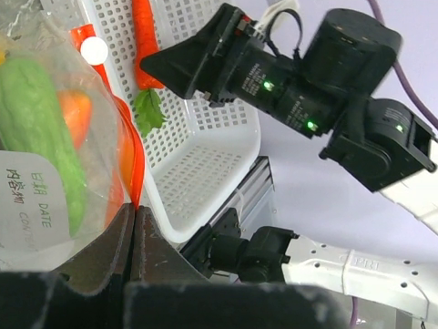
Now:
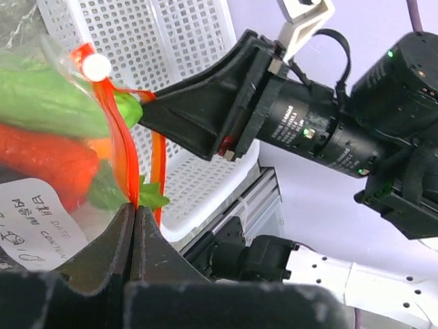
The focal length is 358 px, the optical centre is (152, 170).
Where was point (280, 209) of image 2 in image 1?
[273, 198]
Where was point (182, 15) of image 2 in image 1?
[185, 3]
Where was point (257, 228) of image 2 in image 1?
[251, 218]
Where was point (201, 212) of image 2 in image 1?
[206, 211]
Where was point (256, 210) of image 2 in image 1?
[251, 199]
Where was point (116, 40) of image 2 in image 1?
[117, 30]
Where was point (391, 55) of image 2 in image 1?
moved
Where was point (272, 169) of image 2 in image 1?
[266, 159]
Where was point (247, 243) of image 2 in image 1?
[243, 235]
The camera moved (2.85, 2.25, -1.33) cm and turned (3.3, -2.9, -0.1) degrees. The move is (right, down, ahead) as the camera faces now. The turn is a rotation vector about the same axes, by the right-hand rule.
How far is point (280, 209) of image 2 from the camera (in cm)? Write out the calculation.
Same point in image 1: (273, 198)
Lens distortion: small
With the camera's turn undone = (273, 198) rotated by (-3.3, 2.9, 0.1) degrees = (294, 220)
Disparity in x = 294 - 280 = 14 px
Pixels from centre = 294 - 152 = 142 px
Depth = (focal length · move right - pixels from centre · move ahead) / disparity = (358 · 2.85 - 142 · (-1.33)) / 14 = (1020.3 - (-188.86)) / 14 = 1209.16 / 14 = 86.4 cm
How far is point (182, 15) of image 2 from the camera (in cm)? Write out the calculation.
Same point in image 1: (185, 3)
Lens distortion: small
With the camera's turn undone = (185, 3) rotated by (-3.3, 2.9, 0.1) degrees = (203, 27)
Disparity in x = 203 - 182 = 21 px
Pixels from centre = 203 - 152 = 51 px
Depth = (focal length · move right - pixels from centre · move ahead) / disparity = (358 · 2.85 - 51 · (-1.33)) / 21 = (1020.3 - (-67.83)) / 21 = 1088.13 / 21 = 51.8 cm
